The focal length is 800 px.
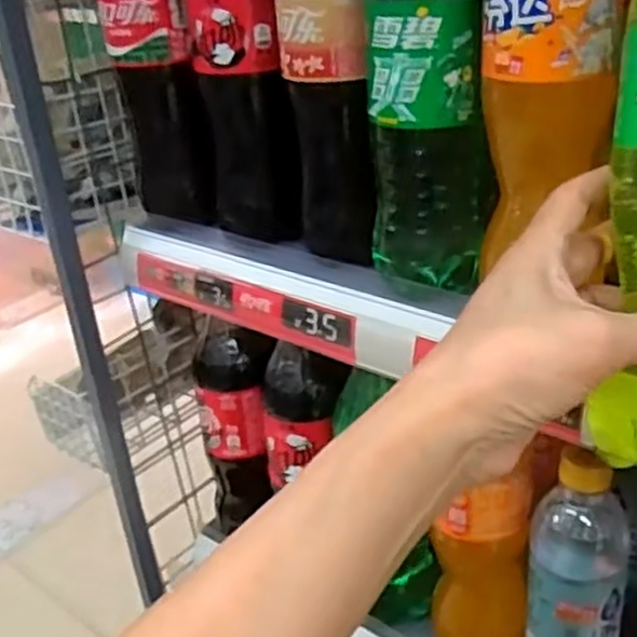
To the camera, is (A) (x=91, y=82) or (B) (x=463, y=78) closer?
(B) (x=463, y=78)

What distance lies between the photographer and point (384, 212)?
0.445 m

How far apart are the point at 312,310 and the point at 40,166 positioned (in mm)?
234

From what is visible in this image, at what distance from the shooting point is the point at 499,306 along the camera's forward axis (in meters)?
0.279

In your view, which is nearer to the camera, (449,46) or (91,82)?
(449,46)

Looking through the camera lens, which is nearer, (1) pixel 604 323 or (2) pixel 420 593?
(1) pixel 604 323

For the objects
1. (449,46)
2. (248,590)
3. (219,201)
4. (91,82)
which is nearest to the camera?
(248,590)

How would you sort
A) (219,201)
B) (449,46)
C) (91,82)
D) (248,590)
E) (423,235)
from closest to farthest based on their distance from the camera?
(248,590), (449,46), (423,235), (219,201), (91,82)

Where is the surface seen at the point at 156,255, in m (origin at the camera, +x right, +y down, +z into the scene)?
(-0.114, -0.045, 0.576)

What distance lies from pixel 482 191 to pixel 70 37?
32.3 cm

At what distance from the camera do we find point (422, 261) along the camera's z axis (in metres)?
0.453

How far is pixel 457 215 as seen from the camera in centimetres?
44.4

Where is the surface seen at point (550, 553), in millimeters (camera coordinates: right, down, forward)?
(142, 144, 483)

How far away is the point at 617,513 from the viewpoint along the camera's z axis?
0.474 metres

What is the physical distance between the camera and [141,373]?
716mm

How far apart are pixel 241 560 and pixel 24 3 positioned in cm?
43.6

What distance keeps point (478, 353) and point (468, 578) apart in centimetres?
34.2

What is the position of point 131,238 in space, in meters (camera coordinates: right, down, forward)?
(-0.135, -0.059, 0.597)

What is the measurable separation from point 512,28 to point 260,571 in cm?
24.7

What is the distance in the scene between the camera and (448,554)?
559 mm

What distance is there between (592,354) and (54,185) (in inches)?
17.20

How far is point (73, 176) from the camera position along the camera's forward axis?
25.17 inches

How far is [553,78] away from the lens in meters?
0.339
